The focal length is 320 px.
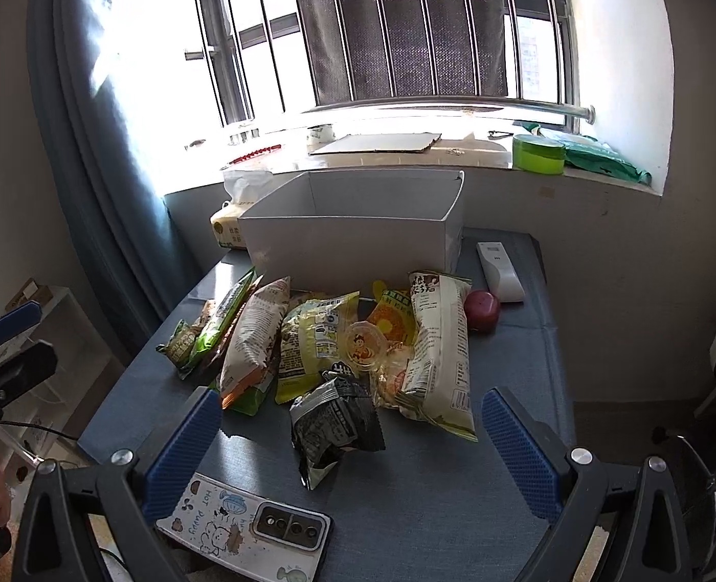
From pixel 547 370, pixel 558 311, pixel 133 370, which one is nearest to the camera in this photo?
pixel 547 370

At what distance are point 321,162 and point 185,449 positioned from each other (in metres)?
0.629

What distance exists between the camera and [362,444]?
22.5 cm

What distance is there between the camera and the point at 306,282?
450 millimetres

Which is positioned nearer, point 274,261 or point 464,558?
point 464,558

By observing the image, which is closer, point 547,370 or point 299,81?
point 547,370

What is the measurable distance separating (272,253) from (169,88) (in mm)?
751

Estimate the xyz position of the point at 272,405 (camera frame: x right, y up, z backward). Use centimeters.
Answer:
(-9.0, -12.1, -30.9)

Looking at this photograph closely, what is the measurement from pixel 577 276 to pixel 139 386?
798 millimetres

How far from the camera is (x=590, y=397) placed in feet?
2.409

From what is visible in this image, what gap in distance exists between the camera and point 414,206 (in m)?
0.530

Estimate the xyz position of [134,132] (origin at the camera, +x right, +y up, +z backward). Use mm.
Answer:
(-519, 379, -529)

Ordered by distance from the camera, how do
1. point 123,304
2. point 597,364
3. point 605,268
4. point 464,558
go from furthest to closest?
point 123,304, point 597,364, point 605,268, point 464,558

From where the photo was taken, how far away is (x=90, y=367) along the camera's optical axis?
76.3 cm

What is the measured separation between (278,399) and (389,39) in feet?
3.151

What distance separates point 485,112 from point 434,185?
0.547 meters

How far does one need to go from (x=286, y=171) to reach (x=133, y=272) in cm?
49.8

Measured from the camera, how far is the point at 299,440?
23.9 cm

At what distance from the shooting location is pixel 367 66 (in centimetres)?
78.2

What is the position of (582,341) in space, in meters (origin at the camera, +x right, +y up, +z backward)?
(0.558, -0.121, -0.630)

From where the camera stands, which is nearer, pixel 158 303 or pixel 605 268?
pixel 605 268

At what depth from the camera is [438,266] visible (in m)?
0.359

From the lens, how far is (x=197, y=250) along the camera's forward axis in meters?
0.788
